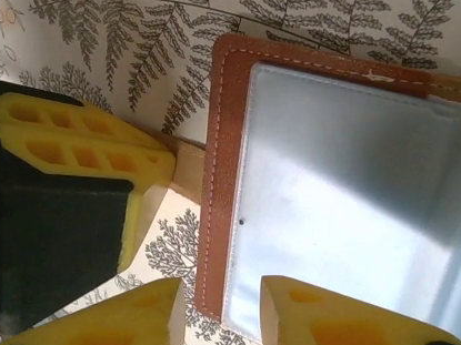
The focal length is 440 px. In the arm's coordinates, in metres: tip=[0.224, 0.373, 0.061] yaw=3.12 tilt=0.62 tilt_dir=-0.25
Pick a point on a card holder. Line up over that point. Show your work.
Card holder: pixel (226, 142)
Where the gripper would land: (303, 215)
Error right in the picture ~ -0.026 m
Error up in the picture ~ 0.017 m
Picture right, in the arm's axes = (cos(yaw), sin(yaw)) = (cos(3.12), sin(3.12)) = (-1.000, 0.022)
Picture up, in the arm's axes = (-sin(yaw), cos(yaw)) = (-0.022, -1.000)
Move = error right * picture right + error up * picture up = -0.026 * (-1.000, 0.022) + 0.017 * (-0.022, -1.000) = (0.026, -0.018) m
New position = tip + move = (0.224, 0.373) + (0.026, -0.018) = (0.250, 0.355) m
Distance to move = sqrt(0.026**2 + (-0.018)**2) = 0.032 m
Lined up before the move (within 0.02 m)? 0.032 >= 0.02, so no
